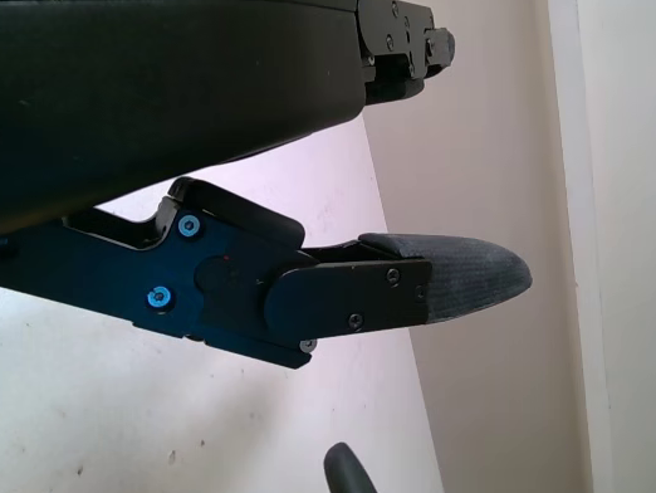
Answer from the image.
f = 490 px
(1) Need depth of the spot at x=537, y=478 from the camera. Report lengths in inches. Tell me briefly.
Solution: Looks like 29.4 in.
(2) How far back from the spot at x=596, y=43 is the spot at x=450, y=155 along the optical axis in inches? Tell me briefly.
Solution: Looks like 3.4 in.
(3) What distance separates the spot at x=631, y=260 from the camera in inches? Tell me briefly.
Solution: Approximately 23.0 in.
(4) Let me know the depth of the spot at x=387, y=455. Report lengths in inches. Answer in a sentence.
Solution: The spot at x=387, y=455 sits about 22.1 in away.
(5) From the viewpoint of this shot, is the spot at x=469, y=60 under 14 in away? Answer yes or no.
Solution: No
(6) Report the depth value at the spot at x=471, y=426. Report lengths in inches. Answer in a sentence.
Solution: That's 29.1 in.
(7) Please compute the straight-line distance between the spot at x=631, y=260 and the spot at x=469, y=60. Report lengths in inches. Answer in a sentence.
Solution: It comes to 12.0 in.
